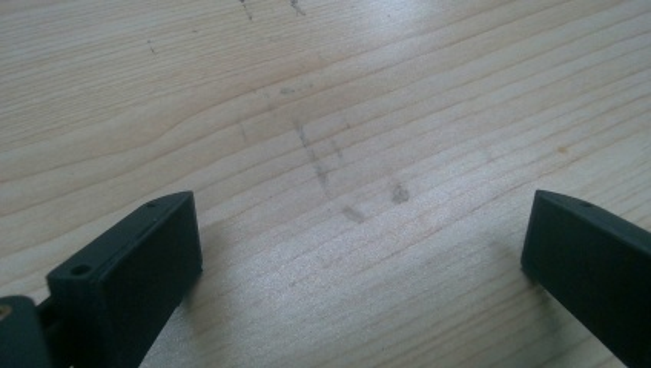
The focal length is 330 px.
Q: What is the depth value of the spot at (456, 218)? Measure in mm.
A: 112 mm.
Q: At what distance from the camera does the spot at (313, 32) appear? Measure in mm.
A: 143 mm.
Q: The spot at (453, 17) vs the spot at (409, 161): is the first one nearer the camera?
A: No.
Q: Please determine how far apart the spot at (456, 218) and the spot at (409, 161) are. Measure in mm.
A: 25 mm.
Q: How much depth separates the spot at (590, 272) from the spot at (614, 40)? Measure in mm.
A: 74 mm.
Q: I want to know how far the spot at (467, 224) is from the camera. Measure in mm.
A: 111 mm.
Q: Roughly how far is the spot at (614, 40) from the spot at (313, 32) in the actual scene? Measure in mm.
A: 129 mm.
